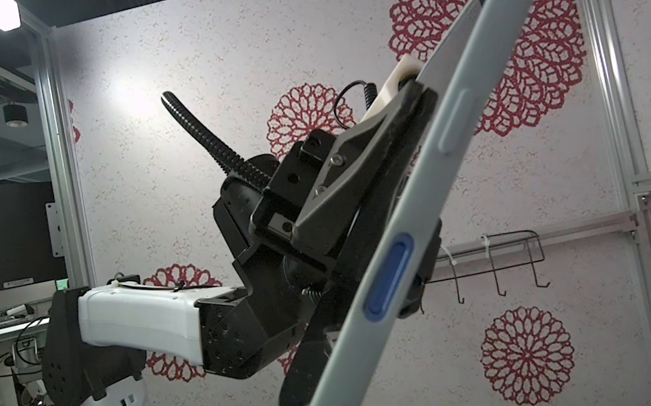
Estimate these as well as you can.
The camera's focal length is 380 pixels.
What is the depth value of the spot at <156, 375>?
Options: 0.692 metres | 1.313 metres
0.692 metres
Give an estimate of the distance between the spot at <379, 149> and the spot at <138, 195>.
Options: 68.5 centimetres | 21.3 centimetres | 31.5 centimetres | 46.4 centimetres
68.5 centimetres
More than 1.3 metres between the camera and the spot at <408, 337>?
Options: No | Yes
No
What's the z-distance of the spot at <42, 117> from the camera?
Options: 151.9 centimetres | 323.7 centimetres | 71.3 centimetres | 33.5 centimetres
71.3 centimetres
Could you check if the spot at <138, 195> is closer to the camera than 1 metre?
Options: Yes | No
Yes
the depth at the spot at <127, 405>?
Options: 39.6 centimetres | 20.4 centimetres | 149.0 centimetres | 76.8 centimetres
39.6 centimetres
